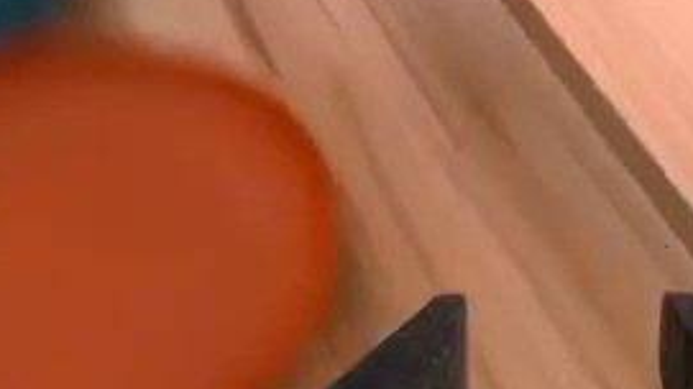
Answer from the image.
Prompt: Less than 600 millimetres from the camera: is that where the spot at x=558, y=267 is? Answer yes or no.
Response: yes

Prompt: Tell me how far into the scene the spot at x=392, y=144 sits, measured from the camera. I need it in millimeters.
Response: about 386 millimetres

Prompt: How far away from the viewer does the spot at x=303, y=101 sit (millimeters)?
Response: about 404 millimetres

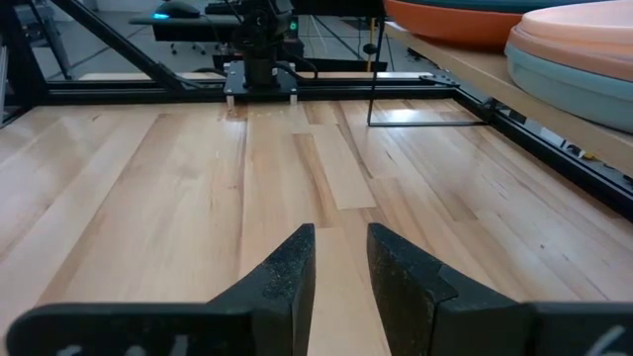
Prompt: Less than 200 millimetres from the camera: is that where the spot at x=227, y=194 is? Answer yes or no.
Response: no

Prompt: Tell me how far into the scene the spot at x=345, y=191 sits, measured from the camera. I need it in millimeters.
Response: about 347 millimetres

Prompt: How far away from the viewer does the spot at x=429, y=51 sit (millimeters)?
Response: about 295 millimetres

